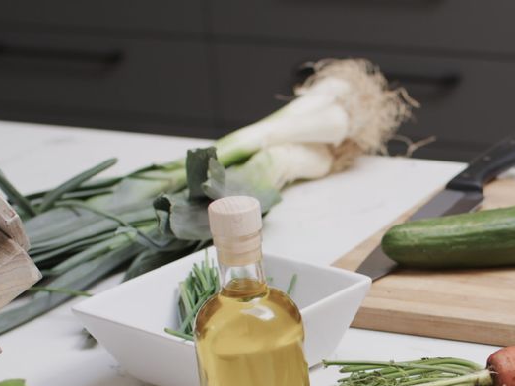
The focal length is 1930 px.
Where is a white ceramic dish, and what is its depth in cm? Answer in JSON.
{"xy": [176, 355], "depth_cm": 118.2}
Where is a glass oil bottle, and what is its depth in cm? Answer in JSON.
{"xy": [250, 356], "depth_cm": 108.8}
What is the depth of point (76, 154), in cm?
175.2
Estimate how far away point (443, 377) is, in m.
1.179
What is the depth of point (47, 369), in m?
1.285
